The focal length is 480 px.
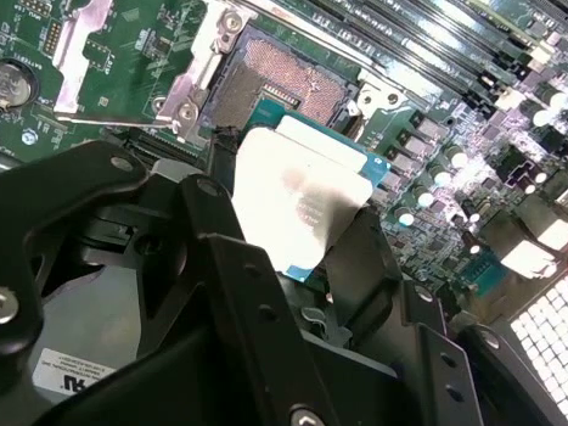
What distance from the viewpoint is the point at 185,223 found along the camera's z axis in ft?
0.326

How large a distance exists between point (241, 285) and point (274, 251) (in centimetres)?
7.8

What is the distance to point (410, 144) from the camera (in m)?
0.237

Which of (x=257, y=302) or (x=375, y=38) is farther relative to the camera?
(x=375, y=38)

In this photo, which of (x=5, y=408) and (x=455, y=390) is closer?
(x=5, y=408)

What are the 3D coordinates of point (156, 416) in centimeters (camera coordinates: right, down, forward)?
(-1.7, 2.7, 6.1)

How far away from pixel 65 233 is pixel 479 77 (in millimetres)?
198

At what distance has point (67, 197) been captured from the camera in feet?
0.281

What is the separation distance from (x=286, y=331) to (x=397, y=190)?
0.192 m

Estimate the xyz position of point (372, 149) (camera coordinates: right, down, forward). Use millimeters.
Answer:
(44, -32, 245)

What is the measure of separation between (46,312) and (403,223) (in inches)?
7.03

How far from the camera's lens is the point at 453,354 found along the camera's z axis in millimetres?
96

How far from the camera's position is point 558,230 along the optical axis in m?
0.244

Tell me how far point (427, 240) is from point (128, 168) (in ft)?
0.687

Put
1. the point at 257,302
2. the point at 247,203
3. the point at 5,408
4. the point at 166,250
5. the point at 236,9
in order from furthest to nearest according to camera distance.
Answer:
the point at 236,9 → the point at 247,203 → the point at 166,250 → the point at 257,302 → the point at 5,408

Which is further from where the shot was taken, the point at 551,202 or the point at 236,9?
the point at 551,202

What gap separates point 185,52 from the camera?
21.6 centimetres

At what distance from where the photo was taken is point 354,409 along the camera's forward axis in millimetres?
80

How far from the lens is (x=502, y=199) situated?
26.5 centimetres

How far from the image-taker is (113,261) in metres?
0.102

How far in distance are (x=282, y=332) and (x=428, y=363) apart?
0.105ft

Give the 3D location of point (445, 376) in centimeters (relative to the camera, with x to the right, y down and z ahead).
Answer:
(2.9, 3.0, 8.9)

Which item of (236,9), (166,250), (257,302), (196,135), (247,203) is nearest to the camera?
(257,302)
